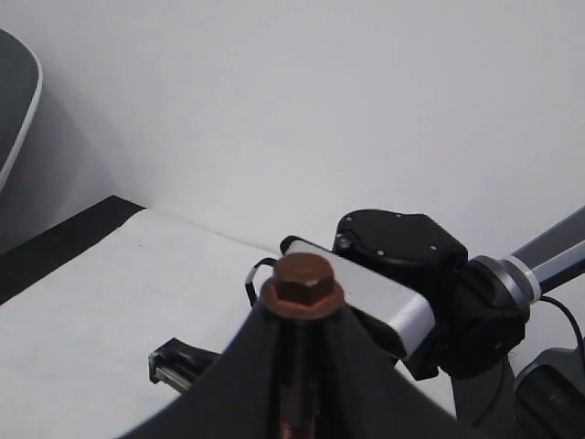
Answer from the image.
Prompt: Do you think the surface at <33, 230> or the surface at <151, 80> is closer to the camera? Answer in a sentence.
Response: For the surface at <33, 230> versus the surface at <151, 80>, closer to the camera is the surface at <151, 80>.

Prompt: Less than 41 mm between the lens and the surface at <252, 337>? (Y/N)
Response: N

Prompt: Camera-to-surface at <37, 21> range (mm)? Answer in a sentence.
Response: From where the picture was taken, the surface at <37, 21> is about 723 mm away.

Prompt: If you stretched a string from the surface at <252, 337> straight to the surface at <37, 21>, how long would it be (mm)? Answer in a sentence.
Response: The direct distance between the surface at <252, 337> and the surface at <37, 21> works out to 808 mm.

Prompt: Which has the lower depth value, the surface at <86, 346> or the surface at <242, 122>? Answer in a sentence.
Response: Between the surface at <86, 346> and the surface at <242, 122>, the lens is nearest to the surface at <86, 346>.

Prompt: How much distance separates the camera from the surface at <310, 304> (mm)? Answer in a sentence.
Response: The image puts the surface at <310, 304> at a depth of 97 mm.

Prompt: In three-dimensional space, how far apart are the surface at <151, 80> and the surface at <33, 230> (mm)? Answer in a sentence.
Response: A straight line from the surface at <151, 80> to the surface at <33, 230> would be 423 mm long.

